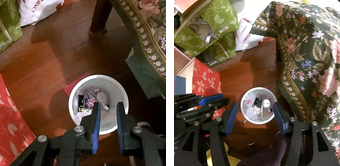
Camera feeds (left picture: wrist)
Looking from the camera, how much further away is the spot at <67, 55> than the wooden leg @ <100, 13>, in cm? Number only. 14.1
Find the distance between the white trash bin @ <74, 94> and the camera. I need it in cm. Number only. 36.9
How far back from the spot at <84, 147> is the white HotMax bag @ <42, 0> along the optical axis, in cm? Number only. 42.0
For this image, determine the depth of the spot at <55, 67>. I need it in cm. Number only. 57.2
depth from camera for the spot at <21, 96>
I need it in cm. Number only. 54.0
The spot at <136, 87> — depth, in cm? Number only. 57.5
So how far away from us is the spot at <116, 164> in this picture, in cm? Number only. 50.2
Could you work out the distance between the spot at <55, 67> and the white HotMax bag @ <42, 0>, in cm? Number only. 35.7
